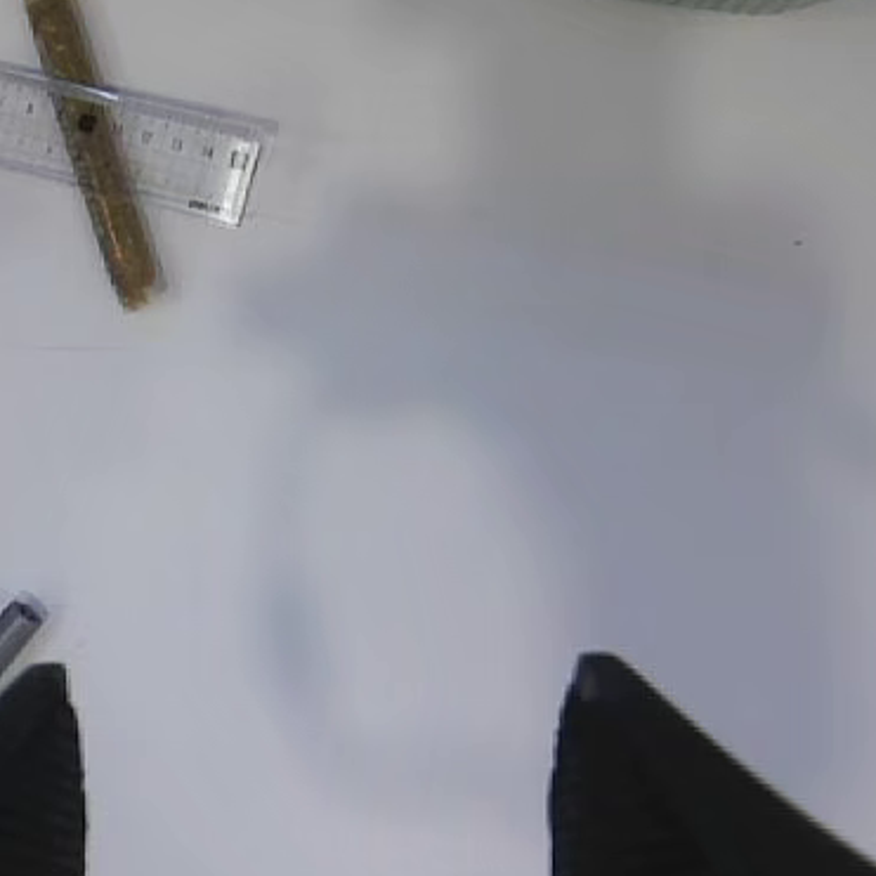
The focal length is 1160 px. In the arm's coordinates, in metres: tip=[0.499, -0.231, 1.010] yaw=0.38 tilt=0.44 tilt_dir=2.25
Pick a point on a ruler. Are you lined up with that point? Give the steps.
Ruler: at (192, 157)
Where the gripper would land: (402, 530)
Error right in the picture ≈ -0.061 m
Error up in the picture ≈ 0.111 m
Picture right, in the arm's axes = (cos(yaw), sin(yaw)) = (cos(0.38), sin(0.38)) = (0.929, 0.371)
Picture up, in the arm's axes = (-sin(yaw), cos(yaw)) = (-0.371, 0.929)
Move = error right × picture right + error up × picture up = -0.061 × (0.929, 0.371) + 0.111 × (-0.371, 0.929) = (-0.098, 0.080) m
Goal = tip + move = (0.499, -0.231) + (-0.098, 0.080) = (0.401, -0.151) m
Length of the move = √((-0.098)² + 0.080²) = 0.127 m
Lined up (within 0.02 m)? 0.127 ≥ 0.02, so no
